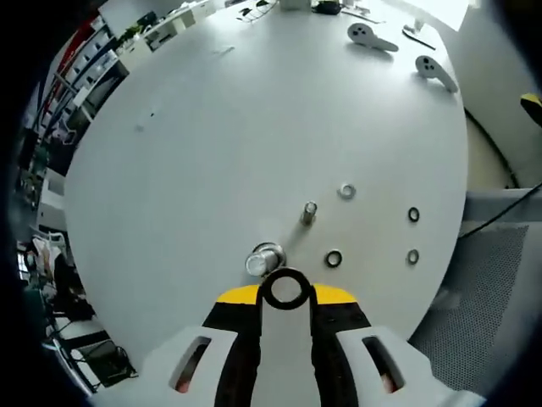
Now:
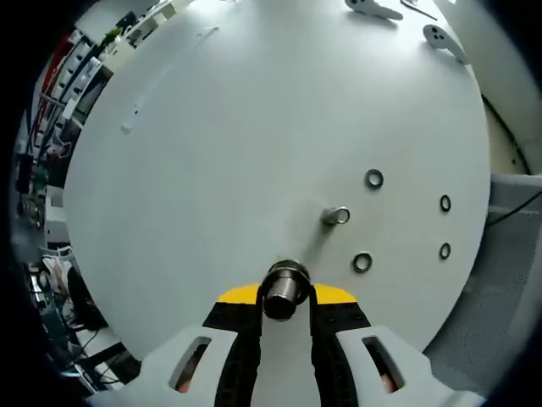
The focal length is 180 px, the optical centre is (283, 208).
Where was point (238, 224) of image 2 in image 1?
[232, 218]
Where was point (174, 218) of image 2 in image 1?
[178, 210]
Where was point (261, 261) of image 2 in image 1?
[248, 251]
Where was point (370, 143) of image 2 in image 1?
[347, 162]
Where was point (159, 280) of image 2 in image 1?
[154, 264]
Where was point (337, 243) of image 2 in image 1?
[312, 241]
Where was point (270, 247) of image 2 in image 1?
[257, 239]
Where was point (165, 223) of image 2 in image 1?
[168, 213]
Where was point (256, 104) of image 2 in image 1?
[257, 123]
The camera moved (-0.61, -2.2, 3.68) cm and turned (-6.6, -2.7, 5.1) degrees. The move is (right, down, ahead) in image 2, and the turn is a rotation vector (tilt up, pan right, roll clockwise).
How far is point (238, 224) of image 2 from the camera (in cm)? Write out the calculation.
Match in image 1: (232, 218)
Lens distortion: small
Without the rotation = (232, 218) rotated by (6.6, 2.7, -5.1) degrees = (241, 201)
Disparity in y = 201 − 224 = -23 px
Pixels from centre = 201 − 208 = -7 px
Depth = (focal length × move down − pixels from centre × move ahead) / disparity = (180 × (-2.2) − (-7) × 3.68) / (-23) = (-396 − (-25.76)) / (-23) = -370.24 / (-23) = 16.1 cm
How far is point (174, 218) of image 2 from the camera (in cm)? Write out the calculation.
Match in image 1: (178, 210)
Lens distortion: too large to triangulate
Depth by eye ≈ 18.2 cm
